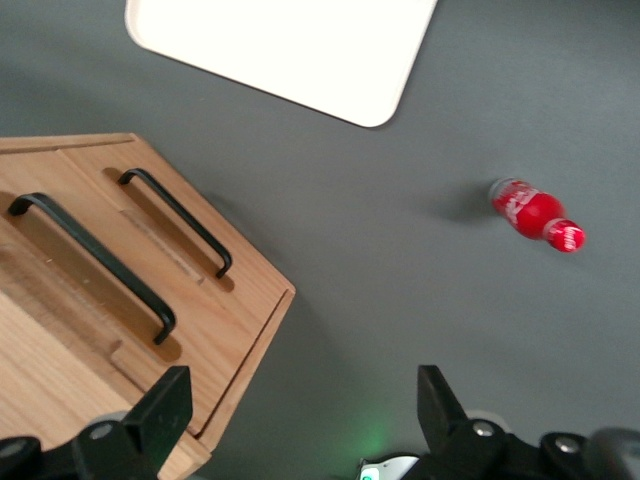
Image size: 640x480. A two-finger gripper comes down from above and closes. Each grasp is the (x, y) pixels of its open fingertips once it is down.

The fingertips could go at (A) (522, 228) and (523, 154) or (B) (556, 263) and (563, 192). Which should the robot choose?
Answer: B

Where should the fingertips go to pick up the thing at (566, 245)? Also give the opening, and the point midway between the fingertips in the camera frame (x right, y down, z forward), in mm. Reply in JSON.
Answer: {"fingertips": [[537, 249], [575, 209]], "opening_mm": 51, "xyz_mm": [228, -10, 377]}

